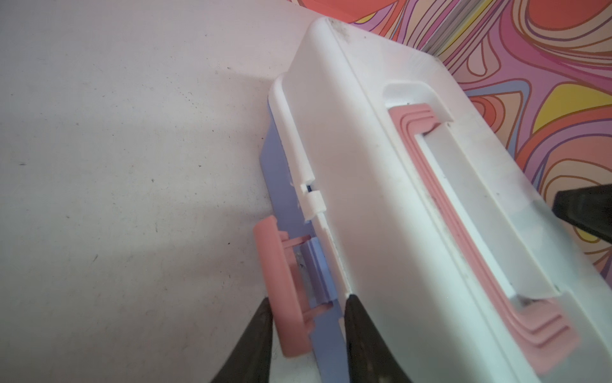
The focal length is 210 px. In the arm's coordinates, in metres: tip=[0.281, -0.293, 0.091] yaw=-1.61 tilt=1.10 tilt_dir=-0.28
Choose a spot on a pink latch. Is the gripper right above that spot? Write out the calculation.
Pink latch: at (282, 288)
Where the gripper would land: (307, 311)
Gap right in the picture ≈ -0.015 m
Gap up in the picture ≈ 0.005 m
Picture right, in the arm's axes = (cos(yaw), sin(yaw)) = (cos(-1.61), sin(-1.61)) = (-0.039, -0.999)
Picture up, in the arm's axes = (-sin(yaw), cos(yaw)) = (0.999, -0.039)
Move = gap right × picture right + gap up × picture up = -0.015 × (-0.039, -0.999) + 0.005 × (0.999, -0.039) = (0.006, 0.015) m
Target = tip + move = (0.281, -0.293) + (0.006, 0.015) = (0.287, -0.278) m
Length of the move = √(0.006² + 0.015²) = 0.016 m
Lined up (within 0.02 m)? 0.016 < 0.02, so yes
